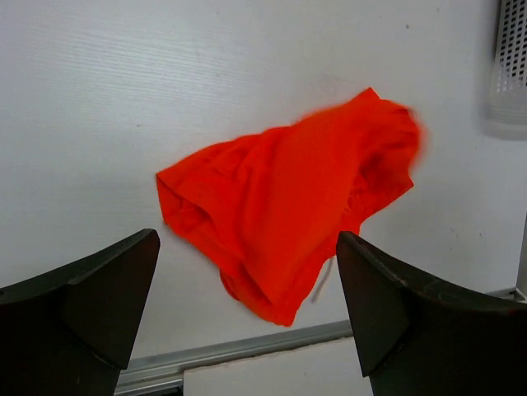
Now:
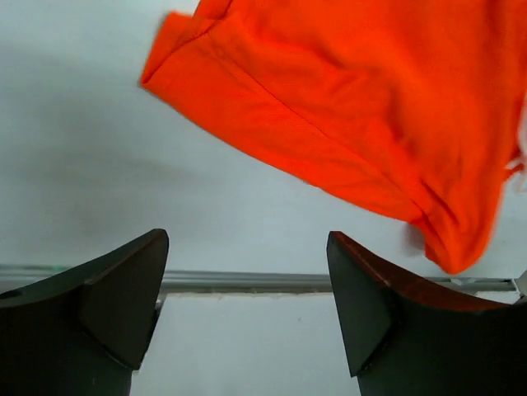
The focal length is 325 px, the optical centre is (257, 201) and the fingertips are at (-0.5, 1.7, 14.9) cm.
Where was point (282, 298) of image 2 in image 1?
[281, 355]
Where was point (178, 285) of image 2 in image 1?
[190, 362]
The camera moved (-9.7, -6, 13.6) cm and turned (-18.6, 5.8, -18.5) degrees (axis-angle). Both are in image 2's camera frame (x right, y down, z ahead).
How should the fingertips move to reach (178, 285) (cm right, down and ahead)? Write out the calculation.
In image 1: (190, 362)
Lens distortion: small
Without the rotation = (190, 362) rotated by (18.6, -5.8, 18.5) degrees = (133, 218)
Disparity in y = 218 - 285 = -67 px
Pixels from centre = 218 - 201 = 17 px
Depth = (focal length * move down - pixels from centre * move ahead) / disparity = (325 * (-6) - 17 * 13.6) / (-67) = (-1950 - 231.2) / (-67) = -2181.2 / (-67) = 32.6 cm
Right of the camera = (x - centre x) * depth / focal length = (178 - 257) * 32.6 / 325 = -7.9 cm
Down from the camera = (y - centre y) * depth / focal length = (285 - 201) * 32.6 / 325 = 8.4 cm
Offset = (right, down, depth) - fingertips = (-7.9, 8.4, 32.6) - (-0.5, 1.7, 14.9) = (-7.4, 6.7, 17.7) cm
Between the fingers? no
